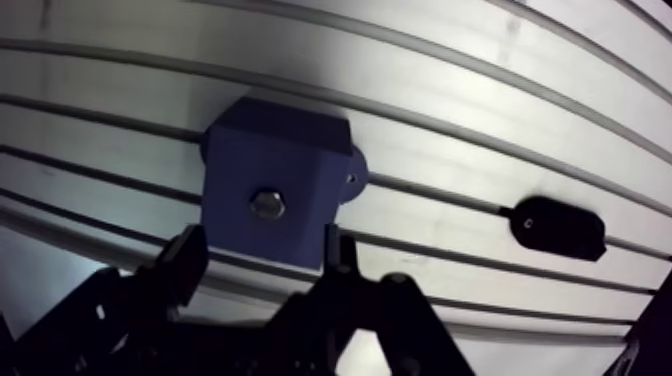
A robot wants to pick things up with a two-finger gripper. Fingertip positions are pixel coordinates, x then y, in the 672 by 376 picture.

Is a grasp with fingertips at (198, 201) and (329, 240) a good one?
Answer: Yes

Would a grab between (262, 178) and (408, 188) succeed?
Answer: No

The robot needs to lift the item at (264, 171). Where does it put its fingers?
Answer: [[200, 184], [337, 216]]

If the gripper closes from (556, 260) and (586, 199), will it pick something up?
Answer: Yes

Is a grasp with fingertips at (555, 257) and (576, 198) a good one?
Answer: Yes

